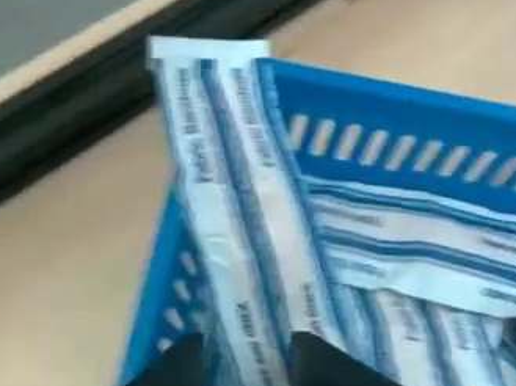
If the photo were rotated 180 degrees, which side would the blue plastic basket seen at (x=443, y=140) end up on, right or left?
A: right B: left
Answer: B
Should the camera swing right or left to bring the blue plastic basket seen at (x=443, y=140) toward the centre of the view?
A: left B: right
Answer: B
